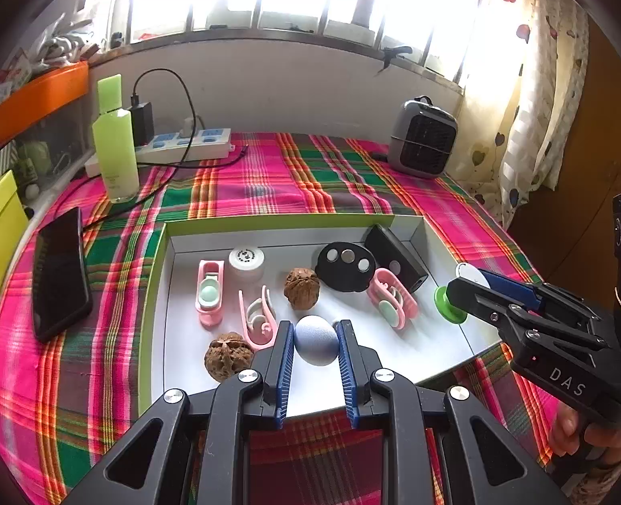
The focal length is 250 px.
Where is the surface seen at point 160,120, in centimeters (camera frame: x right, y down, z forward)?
(-32.2, -28.8, 40.4)

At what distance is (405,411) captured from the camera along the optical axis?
0.06 m

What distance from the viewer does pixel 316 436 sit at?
11.6cm

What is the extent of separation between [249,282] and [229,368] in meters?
0.08

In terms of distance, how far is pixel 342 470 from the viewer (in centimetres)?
10.1

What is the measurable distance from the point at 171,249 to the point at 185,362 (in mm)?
92

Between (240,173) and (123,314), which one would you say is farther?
(240,173)

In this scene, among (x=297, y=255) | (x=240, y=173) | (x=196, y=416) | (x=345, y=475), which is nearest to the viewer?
(x=196, y=416)

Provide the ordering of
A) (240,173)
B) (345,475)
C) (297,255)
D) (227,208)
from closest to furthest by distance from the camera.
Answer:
(345,475), (297,255), (227,208), (240,173)

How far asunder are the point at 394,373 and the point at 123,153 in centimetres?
31.2

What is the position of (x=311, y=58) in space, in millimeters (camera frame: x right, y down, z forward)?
(0, -416, 409)

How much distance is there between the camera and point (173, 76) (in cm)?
35.4

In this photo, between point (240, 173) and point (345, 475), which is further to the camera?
point (240, 173)

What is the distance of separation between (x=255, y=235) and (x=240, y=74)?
420mm

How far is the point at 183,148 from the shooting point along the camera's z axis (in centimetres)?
30.1

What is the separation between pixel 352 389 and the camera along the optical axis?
7.1 cm

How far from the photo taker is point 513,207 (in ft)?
1.50

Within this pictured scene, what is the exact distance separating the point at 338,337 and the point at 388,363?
2.91 inches

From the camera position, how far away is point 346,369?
8.4 centimetres

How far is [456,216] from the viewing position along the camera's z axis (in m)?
0.33

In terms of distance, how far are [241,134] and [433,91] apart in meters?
0.51

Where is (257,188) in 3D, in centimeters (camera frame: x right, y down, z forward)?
(-6.0, -7.3, 27.1)

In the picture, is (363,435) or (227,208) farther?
(227,208)
